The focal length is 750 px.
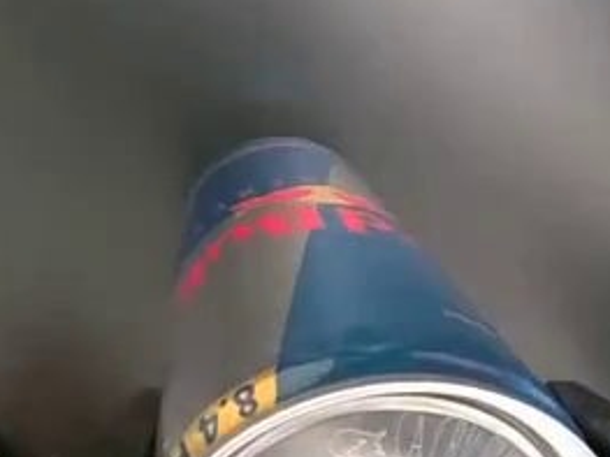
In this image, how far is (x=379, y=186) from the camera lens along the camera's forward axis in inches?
8.36

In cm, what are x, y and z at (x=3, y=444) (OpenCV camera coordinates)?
(-9.4, 6.7, 22.7)

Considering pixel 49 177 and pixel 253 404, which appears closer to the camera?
pixel 253 404

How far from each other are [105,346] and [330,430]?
164 mm

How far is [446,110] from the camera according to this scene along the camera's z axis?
0.681 feet

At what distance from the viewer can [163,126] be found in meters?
0.204

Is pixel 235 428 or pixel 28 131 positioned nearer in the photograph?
pixel 235 428

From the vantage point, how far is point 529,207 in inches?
8.51

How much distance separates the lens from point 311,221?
0.375 feet

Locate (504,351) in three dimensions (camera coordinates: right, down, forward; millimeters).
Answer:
(21, 13, 80)

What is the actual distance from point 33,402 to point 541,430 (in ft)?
0.618

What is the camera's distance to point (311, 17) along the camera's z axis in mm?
199

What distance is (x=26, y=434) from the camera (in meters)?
0.227

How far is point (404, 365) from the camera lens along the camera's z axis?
2.74 inches

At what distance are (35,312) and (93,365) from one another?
0.023m

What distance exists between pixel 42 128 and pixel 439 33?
0.107 meters

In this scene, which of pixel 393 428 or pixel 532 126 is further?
pixel 532 126

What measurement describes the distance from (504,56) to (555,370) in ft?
0.309

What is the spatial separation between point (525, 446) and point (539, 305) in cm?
15.9

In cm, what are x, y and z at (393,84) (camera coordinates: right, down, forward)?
(2.3, -3.7, 20.5)

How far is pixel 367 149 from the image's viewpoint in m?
0.209
